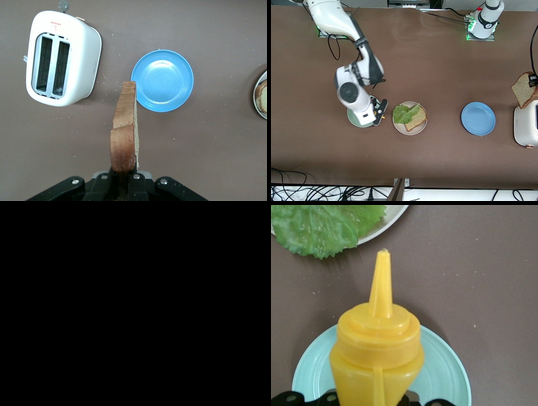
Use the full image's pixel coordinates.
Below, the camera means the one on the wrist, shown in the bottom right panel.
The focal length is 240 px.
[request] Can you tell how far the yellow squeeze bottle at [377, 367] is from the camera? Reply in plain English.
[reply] Approximately 10.1 centimetres.
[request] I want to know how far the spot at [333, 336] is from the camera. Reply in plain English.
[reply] Around 26.4 centimetres.
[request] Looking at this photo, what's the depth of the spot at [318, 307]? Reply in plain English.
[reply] The depth is 27.5 centimetres.
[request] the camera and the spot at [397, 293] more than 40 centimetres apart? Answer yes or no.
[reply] No.
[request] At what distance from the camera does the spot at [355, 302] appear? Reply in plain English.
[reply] The camera is 27.4 centimetres from the spot at [355, 302].
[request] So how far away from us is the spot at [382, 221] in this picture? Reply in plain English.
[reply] That's 23.6 centimetres.
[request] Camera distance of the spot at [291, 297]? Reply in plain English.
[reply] Close to 27.3 centimetres.
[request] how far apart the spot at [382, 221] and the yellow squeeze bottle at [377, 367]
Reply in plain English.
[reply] It's about 17.4 centimetres.
